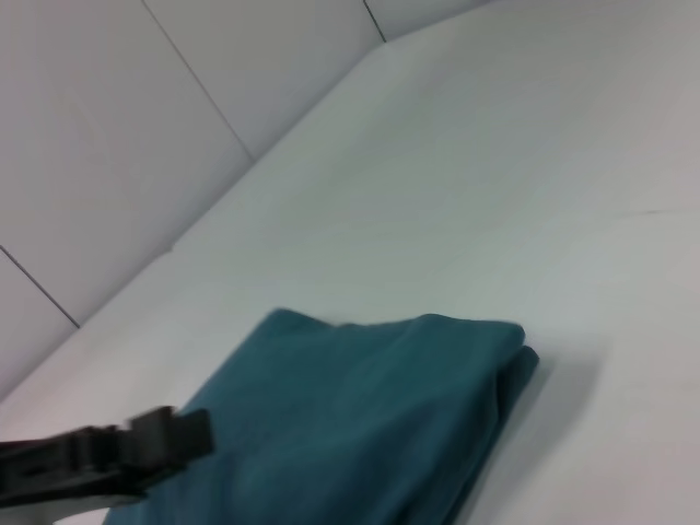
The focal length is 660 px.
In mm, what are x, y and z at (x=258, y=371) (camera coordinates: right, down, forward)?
(-79, 86, 536)

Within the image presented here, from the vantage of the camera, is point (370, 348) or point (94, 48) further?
point (94, 48)

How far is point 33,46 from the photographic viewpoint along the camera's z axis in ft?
2.835

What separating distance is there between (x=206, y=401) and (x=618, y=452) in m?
0.336

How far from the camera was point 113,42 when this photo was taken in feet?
3.062

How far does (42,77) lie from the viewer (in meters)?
0.875

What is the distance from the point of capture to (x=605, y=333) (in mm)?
372

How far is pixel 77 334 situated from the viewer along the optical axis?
2.971 ft

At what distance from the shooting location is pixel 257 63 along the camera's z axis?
109.5 centimetres

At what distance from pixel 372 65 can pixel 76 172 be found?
1.769 ft

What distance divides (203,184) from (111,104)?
0.179 meters

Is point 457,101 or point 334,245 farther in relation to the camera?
point 457,101

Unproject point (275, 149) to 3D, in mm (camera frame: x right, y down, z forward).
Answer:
(-134, -193, 1101)

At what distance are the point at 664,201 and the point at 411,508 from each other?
0.844 feet

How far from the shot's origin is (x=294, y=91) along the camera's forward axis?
1151mm

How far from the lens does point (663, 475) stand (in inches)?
11.36

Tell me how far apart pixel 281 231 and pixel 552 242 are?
39.2cm

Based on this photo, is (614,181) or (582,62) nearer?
(614,181)

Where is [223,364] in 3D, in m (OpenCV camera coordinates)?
(-0.115, 0.086, 0.575)

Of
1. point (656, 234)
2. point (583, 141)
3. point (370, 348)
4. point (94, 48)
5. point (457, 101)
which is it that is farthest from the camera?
point (94, 48)

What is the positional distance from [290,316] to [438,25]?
740 millimetres

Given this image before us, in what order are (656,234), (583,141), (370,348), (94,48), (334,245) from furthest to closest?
(94,48), (334,245), (583,141), (370,348), (656,234)

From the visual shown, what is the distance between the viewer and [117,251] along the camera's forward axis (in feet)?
3.150
